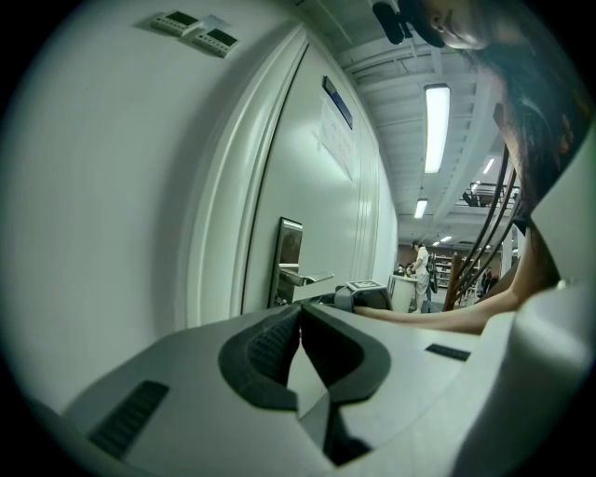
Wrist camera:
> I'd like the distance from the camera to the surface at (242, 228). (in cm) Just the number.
23.3
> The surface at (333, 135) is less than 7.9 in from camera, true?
no
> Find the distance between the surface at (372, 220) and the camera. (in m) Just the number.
0.920
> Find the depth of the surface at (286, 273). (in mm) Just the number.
309
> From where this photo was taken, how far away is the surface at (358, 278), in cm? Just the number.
78.4
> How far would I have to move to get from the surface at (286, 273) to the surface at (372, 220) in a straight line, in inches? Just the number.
33.0
